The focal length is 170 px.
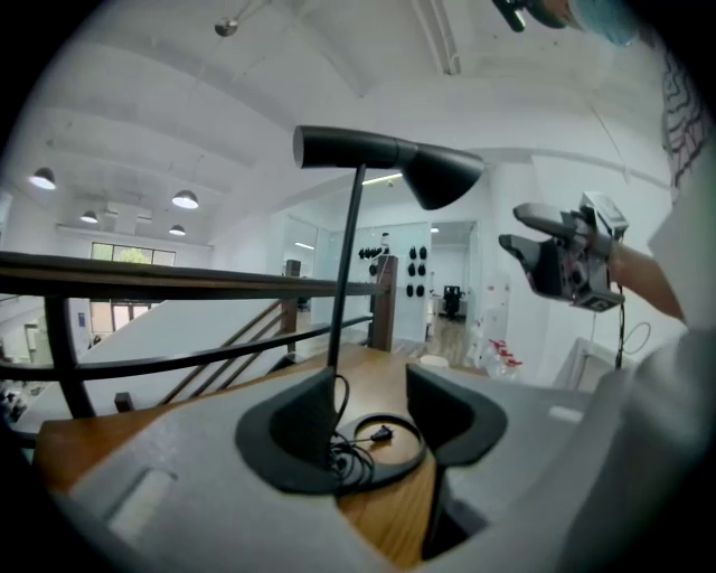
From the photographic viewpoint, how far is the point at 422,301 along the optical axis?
333.6 centimetres

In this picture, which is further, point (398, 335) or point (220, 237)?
point (220, 237)

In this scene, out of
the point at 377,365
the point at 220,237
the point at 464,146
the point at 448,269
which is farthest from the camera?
the point at 448,269

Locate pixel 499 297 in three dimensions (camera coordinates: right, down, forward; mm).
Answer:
(1761, 171, 1873)

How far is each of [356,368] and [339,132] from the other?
0.614 m

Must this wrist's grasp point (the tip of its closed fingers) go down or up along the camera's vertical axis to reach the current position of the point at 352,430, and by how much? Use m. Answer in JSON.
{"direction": "down", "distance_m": 0.231}

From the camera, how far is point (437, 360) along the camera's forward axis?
406mm

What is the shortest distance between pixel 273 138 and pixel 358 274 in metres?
3.395

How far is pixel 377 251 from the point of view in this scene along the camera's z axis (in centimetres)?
372.8

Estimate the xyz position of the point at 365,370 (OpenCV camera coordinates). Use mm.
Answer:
(1, 296, 538)

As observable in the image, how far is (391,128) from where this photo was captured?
4.602ft

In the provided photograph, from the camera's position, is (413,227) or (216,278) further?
(413,227)

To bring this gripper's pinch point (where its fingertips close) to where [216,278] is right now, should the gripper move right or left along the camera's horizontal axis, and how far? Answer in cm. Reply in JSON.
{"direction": "left", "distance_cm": 39.0}

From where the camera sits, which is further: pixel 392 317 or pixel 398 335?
pixel 398 335

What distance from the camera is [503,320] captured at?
5.867 ft

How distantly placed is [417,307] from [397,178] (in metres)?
2.907

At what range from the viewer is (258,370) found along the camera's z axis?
175.3 cm

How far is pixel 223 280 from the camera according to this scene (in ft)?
1.208

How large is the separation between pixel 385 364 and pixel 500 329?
81.90 inches

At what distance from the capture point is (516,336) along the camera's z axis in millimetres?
1429

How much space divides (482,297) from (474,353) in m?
0.988

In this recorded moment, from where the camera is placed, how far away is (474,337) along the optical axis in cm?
243.0

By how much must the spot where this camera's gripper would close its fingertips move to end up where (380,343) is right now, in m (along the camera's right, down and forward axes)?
(0.134, 0.468, 1.335)

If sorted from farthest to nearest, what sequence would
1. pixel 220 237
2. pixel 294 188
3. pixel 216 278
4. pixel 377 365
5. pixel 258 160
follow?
pixel 220 237 > pixel 258 160 > pixel 294 188 > pixel 377 365 > pixel 216 278

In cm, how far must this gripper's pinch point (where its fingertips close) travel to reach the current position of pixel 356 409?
34.4

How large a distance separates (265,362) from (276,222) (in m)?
2.572

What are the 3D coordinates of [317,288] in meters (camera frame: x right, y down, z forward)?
(-0.194, 0.016, 0.672)
